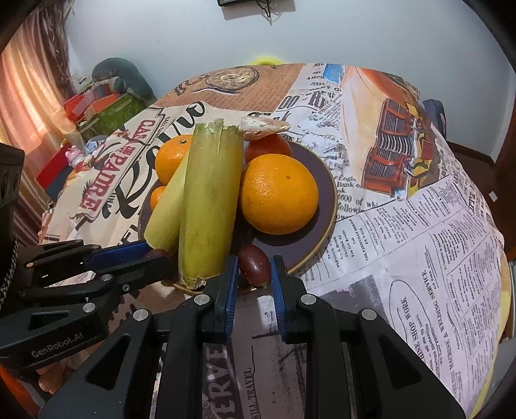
Work out how far the printed newspaper-style cloth at (412, 249) is from the dark round plate at (298, 246). [mm] Roughly is fine. Spell it out.
Answer: One hundred three millimetres.
Do you know how wide the small orange at (278, 190) is (mm)? Roughly is fine. Spell it out.
Answer: Fifty-six millimetres.
